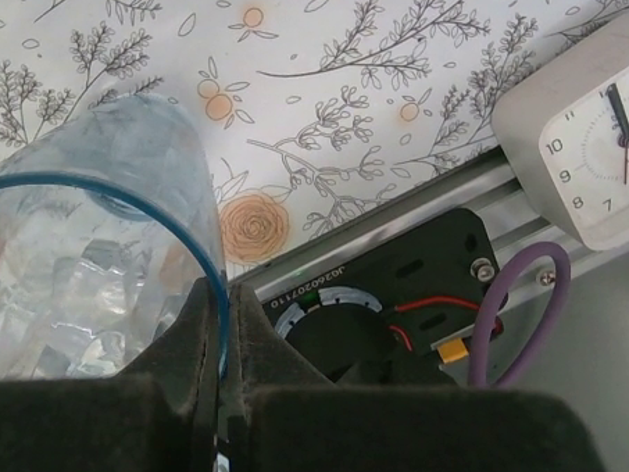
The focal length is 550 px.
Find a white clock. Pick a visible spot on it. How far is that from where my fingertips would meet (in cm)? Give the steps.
Where the fingertips would meet: at (228, 294), depth ~ 14.9 cm
White clock: at (585, 129), depth ~ 24.9 cm
Ahead = object depth - fingertip depth = 24.9 - 14.9 = 10.0 cm
Right of the fingertips ~ 16.3 cm
Down from the fingertips ~ -6.3 cm
Straight-line distance = sqrt(ahead**2 + right**2 + down**2) = sqrt(10.0**2 + 16.3**2 + (-6.3)**2) = 20.1 cm
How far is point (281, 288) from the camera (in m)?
0.299
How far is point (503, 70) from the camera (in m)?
0.264
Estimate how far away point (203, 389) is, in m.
0.078
